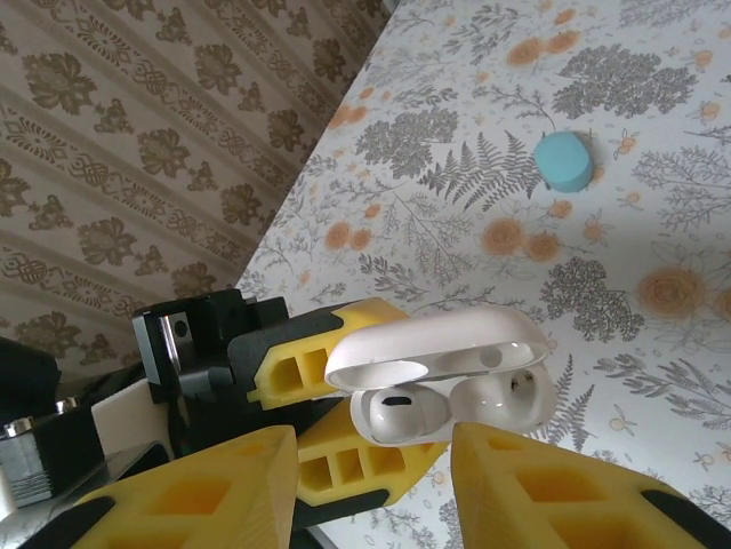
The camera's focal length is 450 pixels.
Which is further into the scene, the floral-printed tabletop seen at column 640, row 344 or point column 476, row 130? point column 476, row 130
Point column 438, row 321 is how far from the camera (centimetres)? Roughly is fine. 12
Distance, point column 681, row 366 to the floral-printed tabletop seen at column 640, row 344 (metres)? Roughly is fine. 0.03
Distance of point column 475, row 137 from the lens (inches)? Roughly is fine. 20
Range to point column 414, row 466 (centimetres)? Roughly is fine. 14
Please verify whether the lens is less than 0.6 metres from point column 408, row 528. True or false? true
